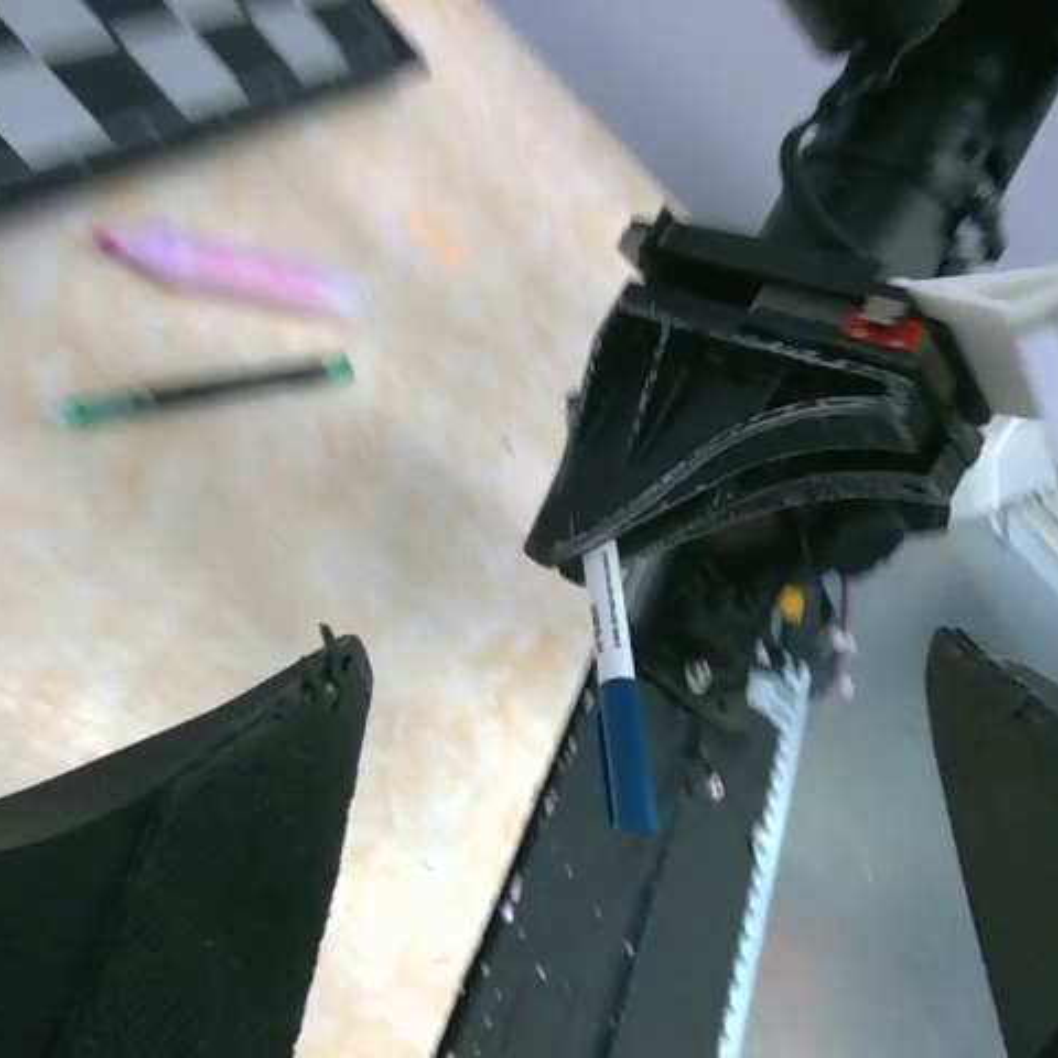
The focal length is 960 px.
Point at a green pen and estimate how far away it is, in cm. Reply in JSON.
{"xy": [155, 397], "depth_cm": 34.4}
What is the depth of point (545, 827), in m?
0.385
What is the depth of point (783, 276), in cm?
24.4
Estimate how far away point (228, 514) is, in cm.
34.9
